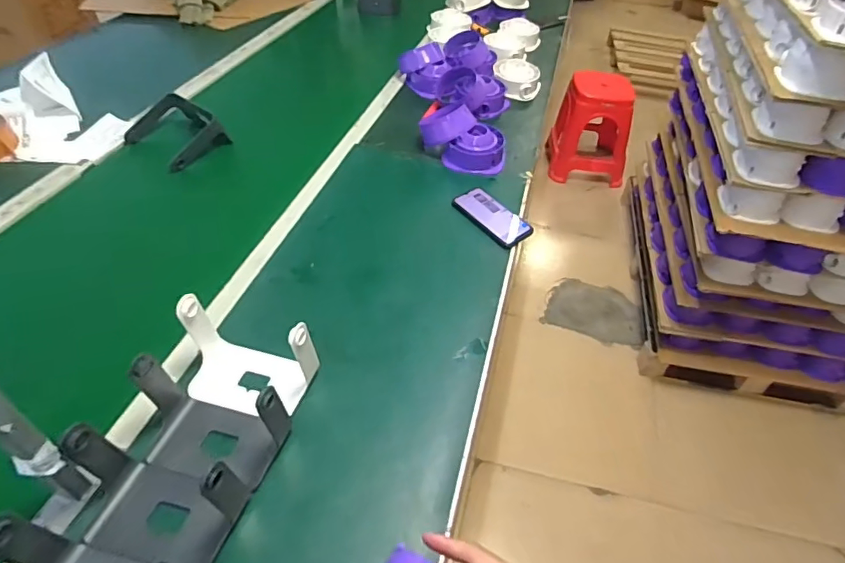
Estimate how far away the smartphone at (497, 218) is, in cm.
98.3
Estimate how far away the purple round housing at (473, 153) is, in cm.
110.4
